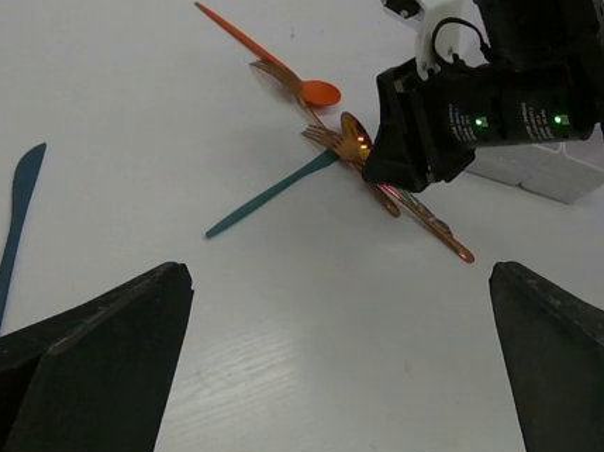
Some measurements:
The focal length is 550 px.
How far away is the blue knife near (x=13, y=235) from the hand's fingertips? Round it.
12 inches.
